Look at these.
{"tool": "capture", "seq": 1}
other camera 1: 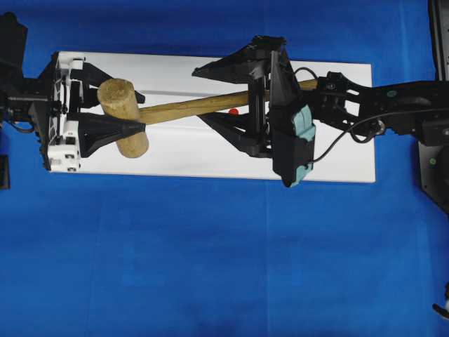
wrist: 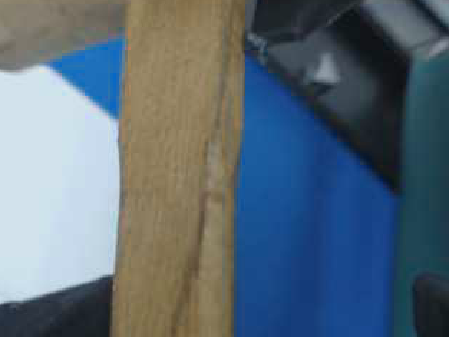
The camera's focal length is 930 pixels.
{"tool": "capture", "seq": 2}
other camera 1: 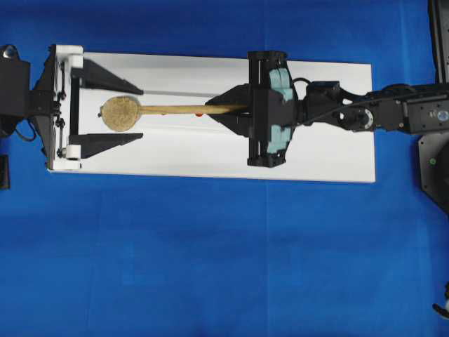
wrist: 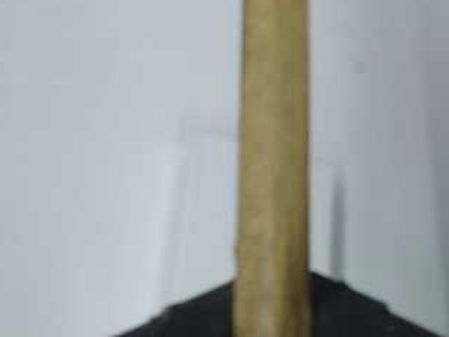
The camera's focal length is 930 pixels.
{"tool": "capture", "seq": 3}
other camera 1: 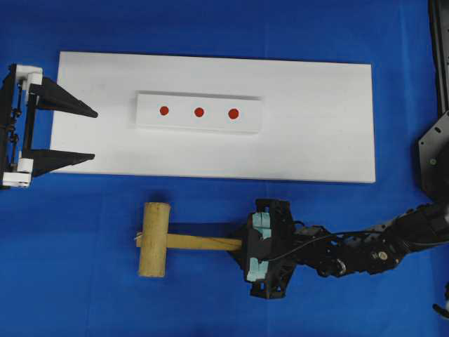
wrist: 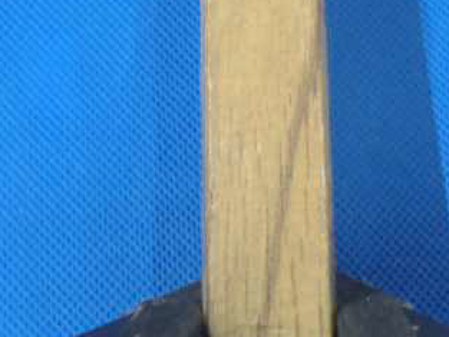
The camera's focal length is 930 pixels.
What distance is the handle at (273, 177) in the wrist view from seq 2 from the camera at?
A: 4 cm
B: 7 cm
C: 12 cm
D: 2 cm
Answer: C
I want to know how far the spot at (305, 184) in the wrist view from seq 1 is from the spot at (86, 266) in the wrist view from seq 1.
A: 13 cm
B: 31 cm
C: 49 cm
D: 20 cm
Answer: D
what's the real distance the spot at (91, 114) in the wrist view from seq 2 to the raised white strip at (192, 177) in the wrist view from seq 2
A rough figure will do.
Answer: 5 cm
